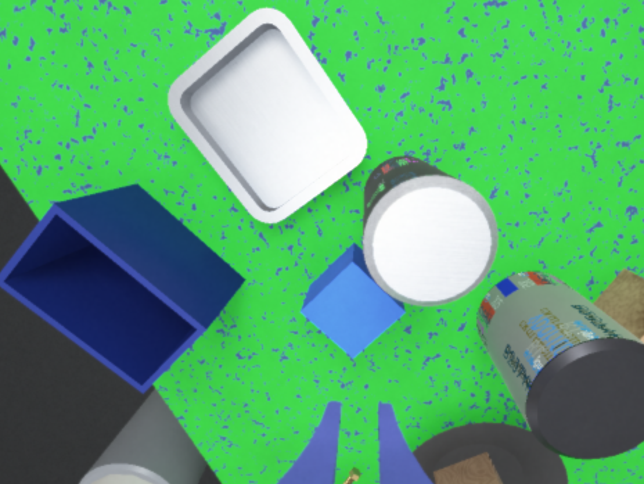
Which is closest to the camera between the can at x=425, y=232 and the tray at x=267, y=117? the can
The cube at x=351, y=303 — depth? around 10.2 inches
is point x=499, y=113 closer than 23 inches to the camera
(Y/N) Y
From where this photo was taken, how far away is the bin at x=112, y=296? around 11.4 inches
